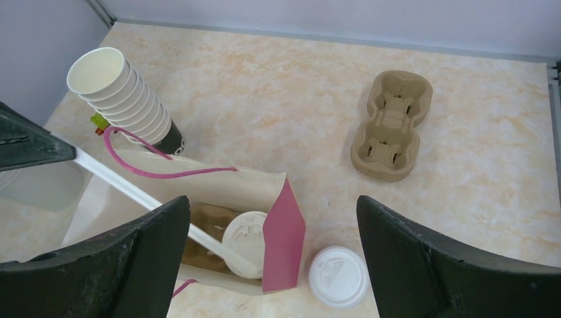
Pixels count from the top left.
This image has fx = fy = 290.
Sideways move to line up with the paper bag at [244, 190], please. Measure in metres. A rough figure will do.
left: 0.04 m
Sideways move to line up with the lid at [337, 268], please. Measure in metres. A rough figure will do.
right: 0.09 m
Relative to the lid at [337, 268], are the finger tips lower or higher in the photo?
higher
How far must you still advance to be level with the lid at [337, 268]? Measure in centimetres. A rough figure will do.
8 cm
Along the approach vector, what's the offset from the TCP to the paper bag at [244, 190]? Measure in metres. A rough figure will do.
0.13 m
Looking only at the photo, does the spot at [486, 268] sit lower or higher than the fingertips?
lower
